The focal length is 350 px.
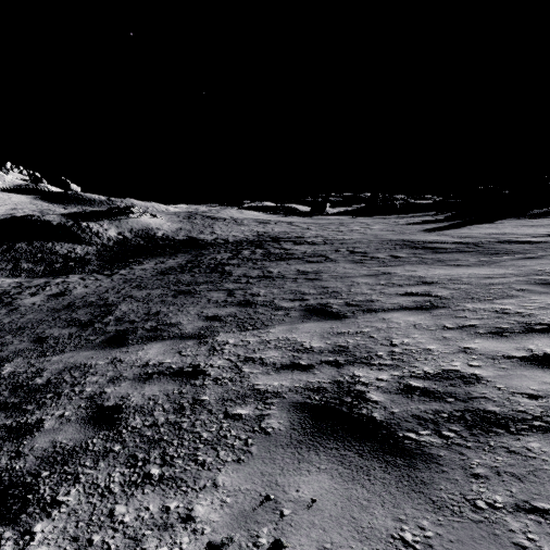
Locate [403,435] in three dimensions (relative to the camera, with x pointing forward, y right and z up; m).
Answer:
(2.22, 0.85, -1.06)

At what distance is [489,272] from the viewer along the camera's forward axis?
8.38 meters

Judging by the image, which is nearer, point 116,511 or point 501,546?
point 501,546

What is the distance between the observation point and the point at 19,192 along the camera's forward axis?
72.3 m

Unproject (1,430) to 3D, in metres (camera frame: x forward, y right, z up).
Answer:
(3.54, -2.88, -1.65)

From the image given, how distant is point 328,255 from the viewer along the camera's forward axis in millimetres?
15936

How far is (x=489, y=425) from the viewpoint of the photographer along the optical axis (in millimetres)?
2159

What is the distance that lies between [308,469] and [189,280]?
12085mm

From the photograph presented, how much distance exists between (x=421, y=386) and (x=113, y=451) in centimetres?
259

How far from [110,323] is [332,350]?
6511mm

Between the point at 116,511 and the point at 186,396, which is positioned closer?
the point at 116,511

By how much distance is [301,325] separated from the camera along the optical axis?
19.7 feet

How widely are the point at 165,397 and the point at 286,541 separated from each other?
2.44m

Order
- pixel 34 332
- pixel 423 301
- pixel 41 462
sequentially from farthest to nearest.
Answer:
pixel 34 332 > pixel 423 301 > pixel 41 462

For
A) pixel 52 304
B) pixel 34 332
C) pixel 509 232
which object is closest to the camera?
pixel 34 332

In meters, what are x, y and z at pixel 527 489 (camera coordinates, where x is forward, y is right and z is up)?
(1.57, 1.19, -1.01)

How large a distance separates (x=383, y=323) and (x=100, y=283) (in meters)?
14.6

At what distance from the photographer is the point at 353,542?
1437 mm

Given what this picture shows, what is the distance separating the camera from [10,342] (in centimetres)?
807

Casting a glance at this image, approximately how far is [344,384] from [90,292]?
1327cm

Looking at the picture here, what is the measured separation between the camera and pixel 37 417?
371 cm

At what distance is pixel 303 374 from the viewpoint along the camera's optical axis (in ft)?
11.8

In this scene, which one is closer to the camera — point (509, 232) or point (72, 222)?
point (509, 232)
